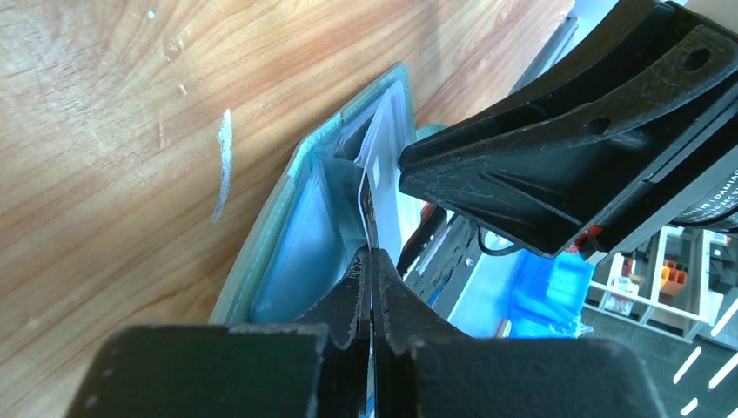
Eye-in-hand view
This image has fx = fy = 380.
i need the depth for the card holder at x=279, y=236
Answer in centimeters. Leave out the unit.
13.2
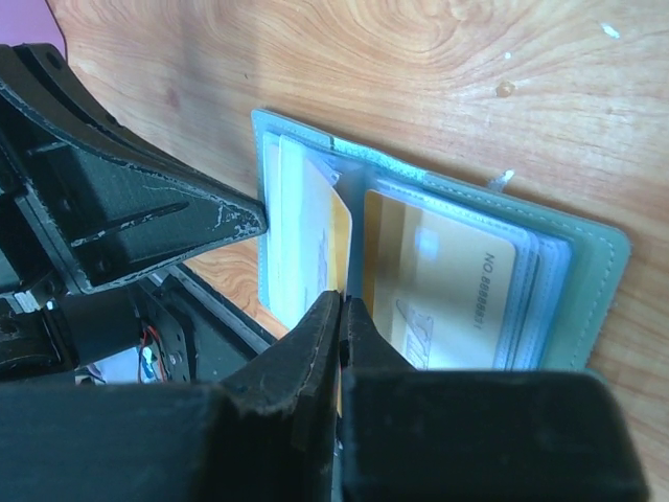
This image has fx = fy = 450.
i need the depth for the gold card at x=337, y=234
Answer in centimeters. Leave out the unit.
16.5
